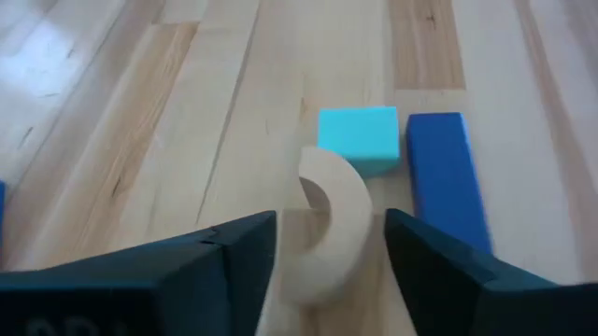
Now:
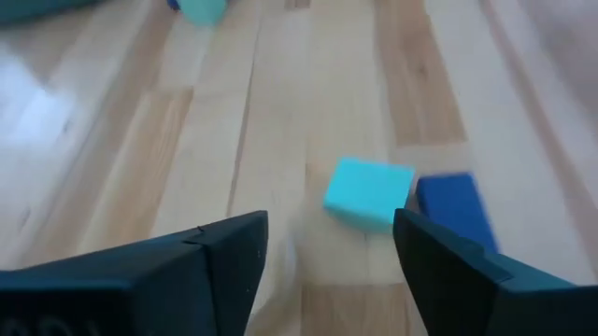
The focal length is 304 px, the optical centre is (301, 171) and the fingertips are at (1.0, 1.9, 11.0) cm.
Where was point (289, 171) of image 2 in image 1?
[284, 110]
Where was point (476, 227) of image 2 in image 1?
[460, 166]
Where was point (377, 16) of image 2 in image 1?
out of view
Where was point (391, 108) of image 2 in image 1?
[393, 53]
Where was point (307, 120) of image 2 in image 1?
[307, 61]
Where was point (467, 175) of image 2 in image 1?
[458, 114]
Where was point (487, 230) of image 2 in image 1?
[470, 168]
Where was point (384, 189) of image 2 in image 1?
[374, 132]
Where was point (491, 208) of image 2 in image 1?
[478, 153]
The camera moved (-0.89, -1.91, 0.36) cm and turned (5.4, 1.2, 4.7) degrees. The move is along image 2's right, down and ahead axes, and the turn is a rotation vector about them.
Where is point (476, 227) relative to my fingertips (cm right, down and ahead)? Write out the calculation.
Same point in image 1: (460, 166)
Lens distortion: small
Without the rotation = (460, 166) rotated by (-5.4, -1.2, -4.7) degrees = (452, 182)
Shift in y = 182 - 227 = -45 px
Pixels from centre = 182 - 171 = 11 px
Depth = (focal length × move down - pixels from centre × move ahead) / shift = (304 × (-1.91) - 11 × 0.36) / (-45) = (-580.64 - 3.96) / (-45) = -584.6 / (-45) = 13.0 cm
Right of the camera = (x - centre x) × depth / focal length = (476 - 301) × 13.0 / 304 = 7.5 cm
Down from the camera = (y - centre y) × depth / focal length = (227 - 171) × 13.0 / 304 = 2.4 cm
From the fingertips = (right, down, depth) - fingertips = (7.5, 2.4, 13.0) - (1.0, 1.9, 11.0) = (6.5, 0.5, 2.0) cm
If I closed now, would that point be between the fingertips? no
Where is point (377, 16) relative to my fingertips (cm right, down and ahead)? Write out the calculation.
Same point in image 1: out of view, so can't triangulate
Estimated depth ≈ 23.5 cm
Right of the camera = (x - centre x) × depth / focal length = (377 - 301) × 23.5 / 304 = 5.9 cm
Down from the camera = (y - centre y) × depth / focal length = (16 - 171) × 23.5 / 304 = -12.0 cm
From the fingertips = (right, down, depth) - fingertips = (5.9, -12.0, 23.5) - (1.0, 1.9, 11.0) = (4.9, -13.9, 12.5) cm
If I closed now, would that point be between the fingertips? no
